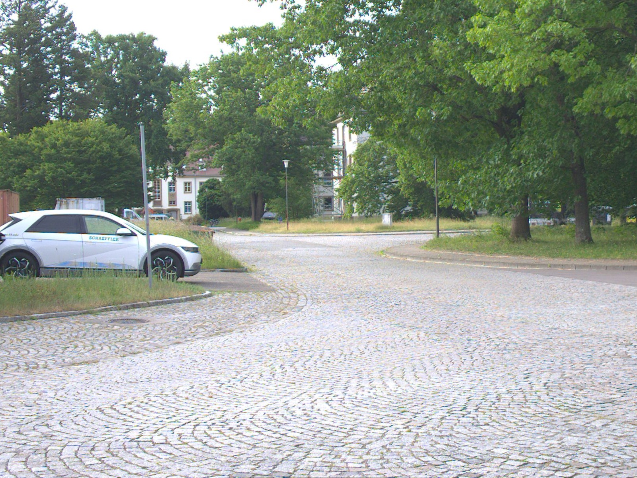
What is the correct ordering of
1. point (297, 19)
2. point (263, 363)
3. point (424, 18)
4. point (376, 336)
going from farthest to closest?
1. point (297, 19)
2. point (424, 18)
3. point (376, 336)
4. point (263, 363)

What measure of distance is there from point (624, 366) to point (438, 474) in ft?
17.8

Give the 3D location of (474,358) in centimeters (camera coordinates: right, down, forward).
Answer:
(157, 119, 1371)

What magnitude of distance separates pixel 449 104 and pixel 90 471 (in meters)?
32.2

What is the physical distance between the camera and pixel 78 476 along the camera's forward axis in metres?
7.87

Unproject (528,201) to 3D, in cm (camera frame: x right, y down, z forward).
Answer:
(626, -111, 4065)

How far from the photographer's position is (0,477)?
793cm

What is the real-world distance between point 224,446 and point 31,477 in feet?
4.28

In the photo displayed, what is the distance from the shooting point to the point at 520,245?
45115 millimetres

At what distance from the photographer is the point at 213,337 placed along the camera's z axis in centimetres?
1852

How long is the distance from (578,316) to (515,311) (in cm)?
138

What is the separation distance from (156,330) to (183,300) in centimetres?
417

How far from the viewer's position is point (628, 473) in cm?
800

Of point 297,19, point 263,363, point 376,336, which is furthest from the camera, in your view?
point 297,19

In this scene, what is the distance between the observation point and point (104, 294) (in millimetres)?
22528

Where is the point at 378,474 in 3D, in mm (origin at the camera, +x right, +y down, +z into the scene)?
(349, 1361, 7958)

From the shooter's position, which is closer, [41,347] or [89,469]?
[89,469]

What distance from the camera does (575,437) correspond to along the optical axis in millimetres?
9114

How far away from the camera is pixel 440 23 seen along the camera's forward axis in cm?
3911

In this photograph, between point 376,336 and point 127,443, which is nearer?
point 127,443

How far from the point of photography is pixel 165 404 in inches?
421

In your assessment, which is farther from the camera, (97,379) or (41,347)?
(41,347)

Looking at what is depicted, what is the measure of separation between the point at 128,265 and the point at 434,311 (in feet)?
31.7
